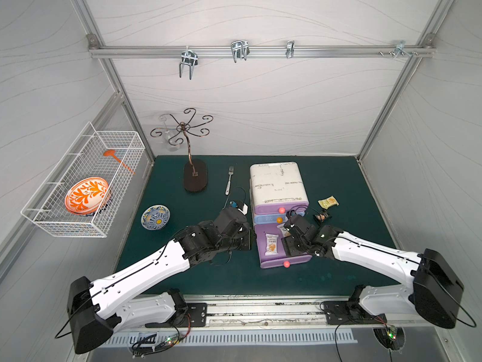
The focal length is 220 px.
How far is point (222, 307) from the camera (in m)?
0.773
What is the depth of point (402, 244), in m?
0.971
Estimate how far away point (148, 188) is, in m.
1.100
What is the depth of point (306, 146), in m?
1.211
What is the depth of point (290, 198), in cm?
79.1
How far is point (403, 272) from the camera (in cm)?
45.1
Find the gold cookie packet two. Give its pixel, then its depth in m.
(326, 203), 1.031 m
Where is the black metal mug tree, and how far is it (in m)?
(195, 174), 1.129 m
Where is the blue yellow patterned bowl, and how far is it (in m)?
(155, 217), 0.975 m
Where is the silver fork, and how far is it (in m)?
(230, 171), 1.162 m
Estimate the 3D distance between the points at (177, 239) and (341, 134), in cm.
99.2
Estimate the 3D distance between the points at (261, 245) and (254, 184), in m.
0.262
